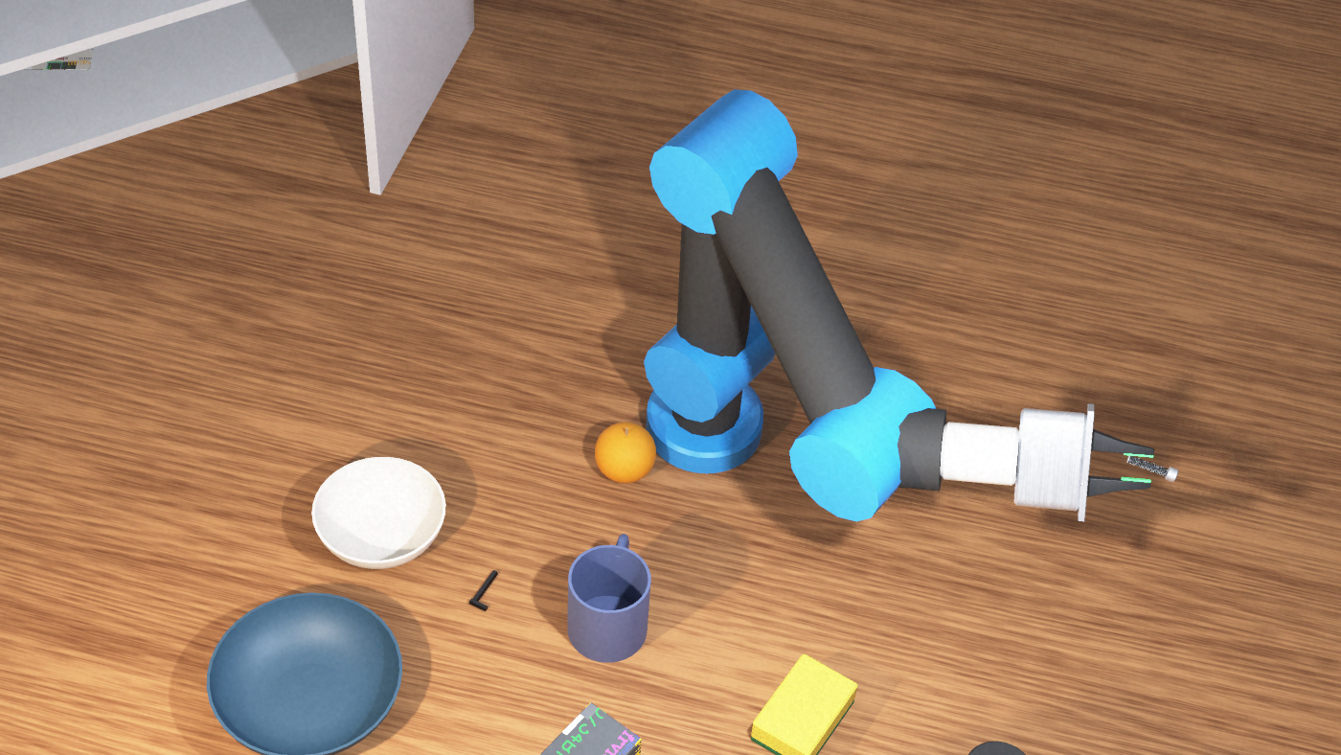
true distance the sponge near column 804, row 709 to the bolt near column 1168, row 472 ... 43 centimetres
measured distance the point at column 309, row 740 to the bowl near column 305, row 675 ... 7 centimetres
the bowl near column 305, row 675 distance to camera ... 195 centimetres
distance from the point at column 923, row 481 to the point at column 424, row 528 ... 57 centimetres
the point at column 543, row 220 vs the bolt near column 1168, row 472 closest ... the bolt near column 1168, row 472
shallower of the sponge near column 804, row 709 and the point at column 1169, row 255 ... the sponge near column 804, row 709
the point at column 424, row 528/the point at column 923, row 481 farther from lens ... the point at column 424, row 528
